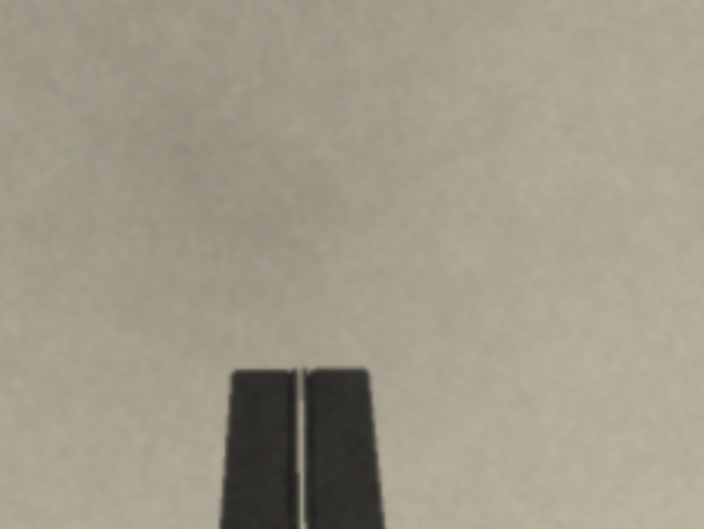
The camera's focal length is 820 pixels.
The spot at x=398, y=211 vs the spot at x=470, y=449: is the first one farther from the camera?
nope
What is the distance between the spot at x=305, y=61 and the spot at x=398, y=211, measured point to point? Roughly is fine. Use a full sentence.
The direct distance between the spot at x=305, y=61 and the spot at x=398, y=211 works out to 46 mm.
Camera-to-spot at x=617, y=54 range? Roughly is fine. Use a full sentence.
The spot at x=617, y=54 lies at roughly 179 mm from the camera.
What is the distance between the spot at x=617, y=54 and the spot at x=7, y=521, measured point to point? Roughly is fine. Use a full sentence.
distance from the spot at x=617, y=54 to the spot at x=7, y=521 is roughly 240 mm
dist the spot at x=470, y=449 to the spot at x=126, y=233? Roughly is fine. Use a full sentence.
Measured point to point, the spot at x=470, y=449 and the spot at x=126, y=233 are 126 mm apart.
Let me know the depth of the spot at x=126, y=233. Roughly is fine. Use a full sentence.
Relative to the camera, the spot at x=126, y=233 sits at a depth of 204 mm.
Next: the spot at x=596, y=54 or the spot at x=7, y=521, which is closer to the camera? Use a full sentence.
Depth-wise, of the spot at x=596, y=54 and the spot at x=7, y=521, the nearer is the spot at x=596, y=54.
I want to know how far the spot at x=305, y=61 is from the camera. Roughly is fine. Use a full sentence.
From where the picture was taken, the spot at x=305, y=61 is about 177 mm away.
